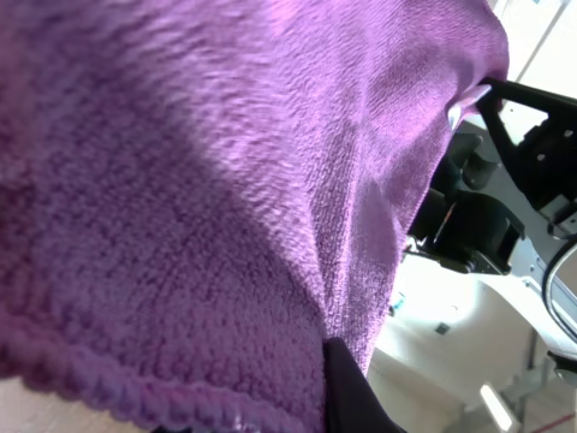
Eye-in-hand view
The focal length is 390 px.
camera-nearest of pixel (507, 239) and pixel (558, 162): pixel (558, 162)
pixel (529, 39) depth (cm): 292.9
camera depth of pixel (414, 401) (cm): 487.2
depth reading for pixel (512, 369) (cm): 434.7
